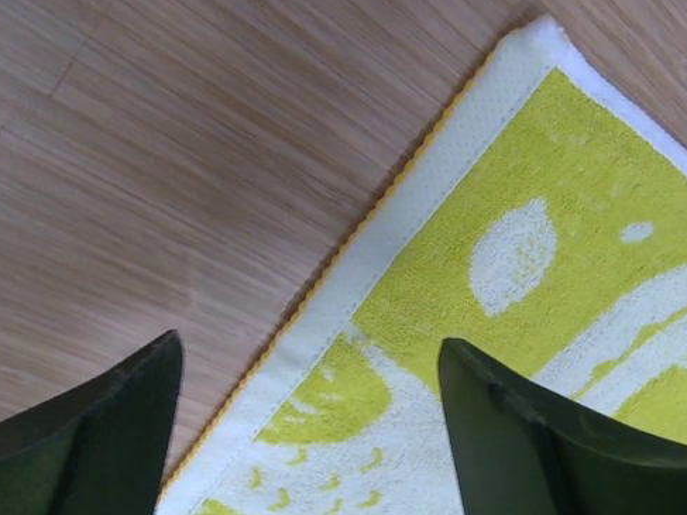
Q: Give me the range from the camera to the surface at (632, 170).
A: It's about 17.3cm away.
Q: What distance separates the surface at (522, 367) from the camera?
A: It's roughly 20.0cm from the lens.
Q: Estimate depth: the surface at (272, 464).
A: 19.4cm, roughly.
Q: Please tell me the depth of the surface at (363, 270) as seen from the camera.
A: Close to 16.7cm.
